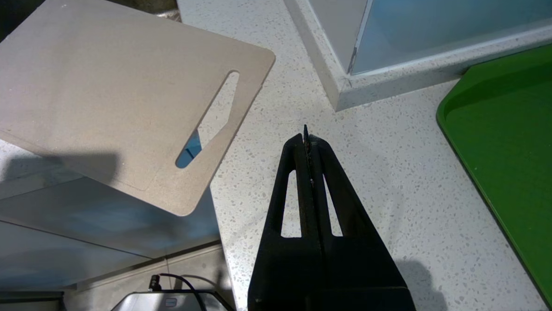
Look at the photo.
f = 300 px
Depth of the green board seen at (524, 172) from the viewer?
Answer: About 33.5 cm
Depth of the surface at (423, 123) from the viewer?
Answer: About 37.0 cm
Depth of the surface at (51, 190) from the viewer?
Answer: About 41.0 cm
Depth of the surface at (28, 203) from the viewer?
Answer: About 42.8 cm
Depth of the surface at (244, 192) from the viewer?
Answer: About 33.4 cm
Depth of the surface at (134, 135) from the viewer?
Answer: About 36.2 cm
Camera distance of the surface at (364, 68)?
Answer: About 33.9 cm
